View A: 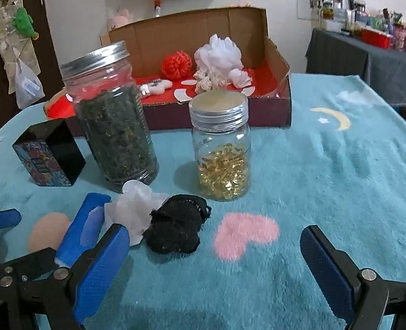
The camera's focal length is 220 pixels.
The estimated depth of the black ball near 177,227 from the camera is 5.1 inches.
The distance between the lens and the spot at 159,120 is 10.5 inches.
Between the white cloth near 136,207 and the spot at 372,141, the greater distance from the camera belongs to the spot at 372,141.
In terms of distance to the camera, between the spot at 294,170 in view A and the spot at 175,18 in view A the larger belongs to the spot at 175,18 in view A.
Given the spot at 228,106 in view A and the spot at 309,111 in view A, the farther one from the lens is the spot at 309,111 in view A.
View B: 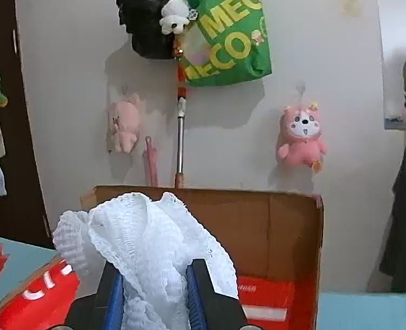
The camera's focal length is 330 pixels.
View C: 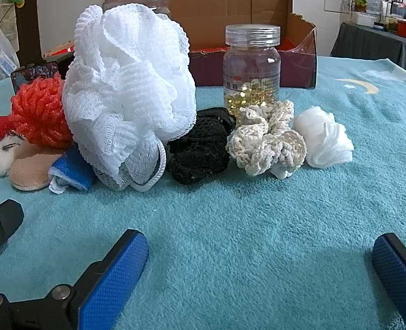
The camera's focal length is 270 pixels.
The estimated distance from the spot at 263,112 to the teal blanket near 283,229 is 3.6 inches.
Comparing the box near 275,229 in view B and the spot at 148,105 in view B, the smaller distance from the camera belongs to the box near 275,229 in view B.
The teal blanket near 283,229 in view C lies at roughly 4.6 inches from the camera.
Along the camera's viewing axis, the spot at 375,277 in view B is 51.8 inches out.
